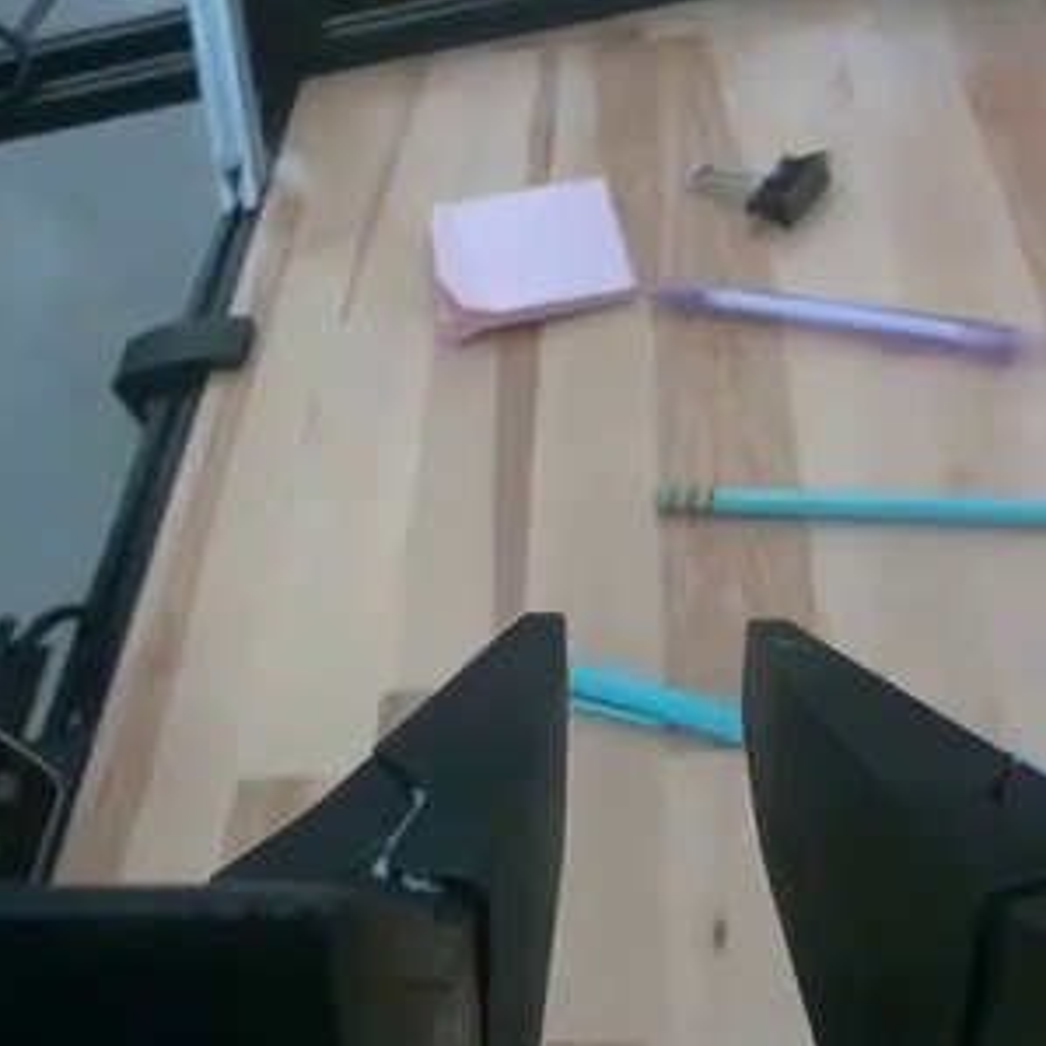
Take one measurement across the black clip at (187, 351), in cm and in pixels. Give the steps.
Real span ~ 6.4 cm
Edge pixels: (113, 390), (250, 319)
Span in pixels = sqrt((250 - 113)**2 + (390 - 319)**2) = 154 px
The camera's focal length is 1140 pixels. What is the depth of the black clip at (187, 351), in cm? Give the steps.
Distance from the camera = focal length * real span / span in pixels = 1140 * 6.4 / 154 = 47.4 cm
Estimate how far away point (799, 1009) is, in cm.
26.7
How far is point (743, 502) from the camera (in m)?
0.359
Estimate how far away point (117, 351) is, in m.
1.824
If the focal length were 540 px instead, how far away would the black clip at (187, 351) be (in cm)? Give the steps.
Distance from the camera = focal length * real span / span in pixels = 540 * 6.4 / 154 = 22.4 cm
